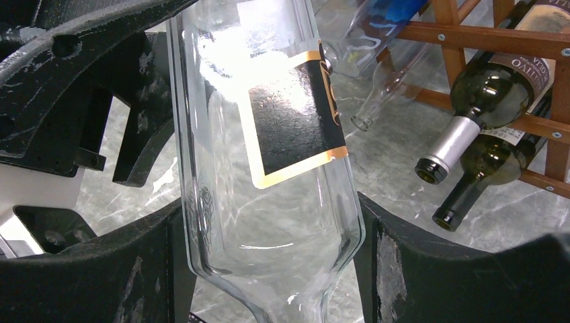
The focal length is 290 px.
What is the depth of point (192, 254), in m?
0.103
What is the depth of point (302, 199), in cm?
10.2
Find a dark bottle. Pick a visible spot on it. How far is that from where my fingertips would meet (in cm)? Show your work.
Where the fingertips would meet: pixel (278, 196), depth: about 14.9 cm
Dark bottle: pixel (499, 154), depth: about 34.5 cm
Ahead = object depth - fingertip depth = 34.5 - 14.9 = 19.6 cm
Right of the fingertips: about 25.6 cm
Down from the fingertips: about -2.5 cm
Distance = sqrt(ahead^2 + right^2 + down^2) = sqrt(19.6^2 + 25.6^2 + (-2.5)^2) = 32.3 cm
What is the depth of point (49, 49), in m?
0.095
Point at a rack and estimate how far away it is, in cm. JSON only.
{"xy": [547, 45], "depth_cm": 24.0}
